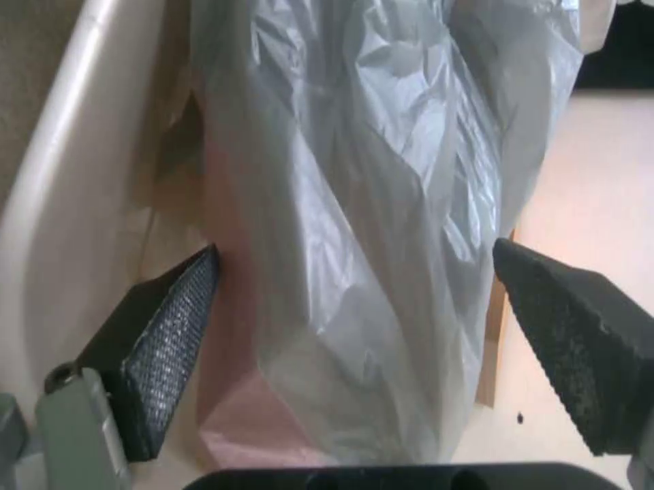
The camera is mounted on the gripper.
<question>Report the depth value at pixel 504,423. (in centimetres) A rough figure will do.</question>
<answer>51 centimetres.</answer>
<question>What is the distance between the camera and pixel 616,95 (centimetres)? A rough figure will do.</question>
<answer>59 centimetres or so.</answer>
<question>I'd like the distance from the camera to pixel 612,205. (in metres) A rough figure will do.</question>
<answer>Approximately 0.54 metres.</answer>
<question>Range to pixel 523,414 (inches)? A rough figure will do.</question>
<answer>It's 20 inches away.</answer>
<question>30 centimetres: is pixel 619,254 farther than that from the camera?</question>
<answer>Yes</answer>
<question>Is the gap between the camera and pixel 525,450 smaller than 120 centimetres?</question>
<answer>Yes</answer>
